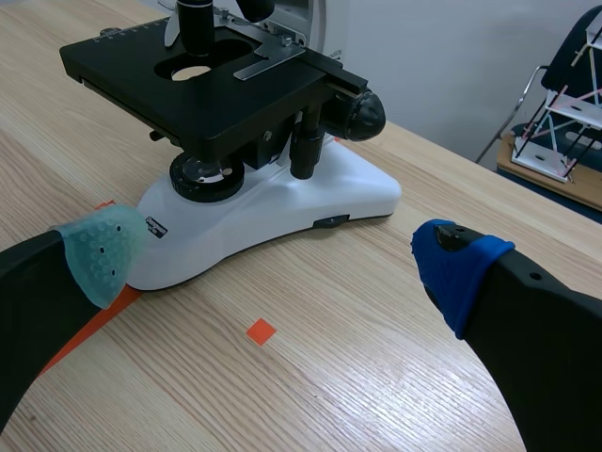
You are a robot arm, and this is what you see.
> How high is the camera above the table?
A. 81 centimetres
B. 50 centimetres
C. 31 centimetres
C. 31 centimetres
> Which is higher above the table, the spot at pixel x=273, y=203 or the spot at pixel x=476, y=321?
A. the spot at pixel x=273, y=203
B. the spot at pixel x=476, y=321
B. the spot at pixel x=476, y=321
